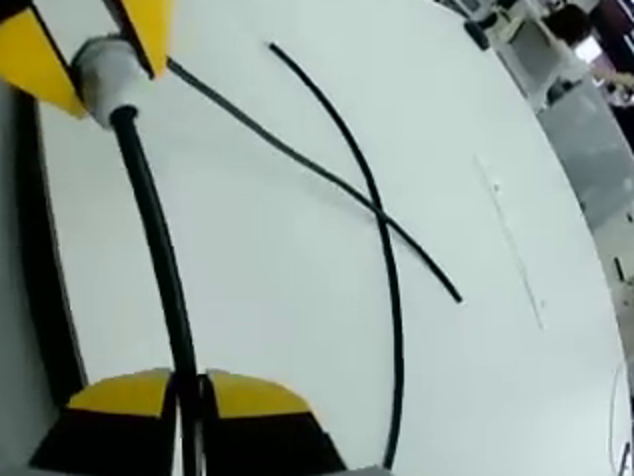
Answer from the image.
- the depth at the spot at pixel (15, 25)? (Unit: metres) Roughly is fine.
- 0.08 metres.
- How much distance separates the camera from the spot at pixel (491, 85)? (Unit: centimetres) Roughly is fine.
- 88 centimetres.
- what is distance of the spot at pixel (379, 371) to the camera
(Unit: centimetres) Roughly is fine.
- 33 centimetres.
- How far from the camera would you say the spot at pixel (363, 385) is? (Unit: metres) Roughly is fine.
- 0.31 metres.
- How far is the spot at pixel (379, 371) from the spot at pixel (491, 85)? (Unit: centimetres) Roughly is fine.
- 79 centimetres.
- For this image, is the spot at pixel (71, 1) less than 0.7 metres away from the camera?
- Yes.
